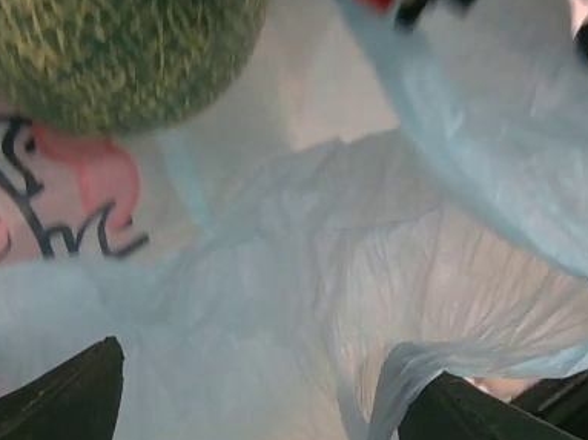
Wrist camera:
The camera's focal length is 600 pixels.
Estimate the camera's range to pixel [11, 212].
Its depth is about 9.6 inches.
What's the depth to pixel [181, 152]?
I'd say 11.6 inches.
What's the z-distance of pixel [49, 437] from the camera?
It's about 4.0 inches away.
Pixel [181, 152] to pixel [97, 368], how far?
Straight line: 7.0 inches.
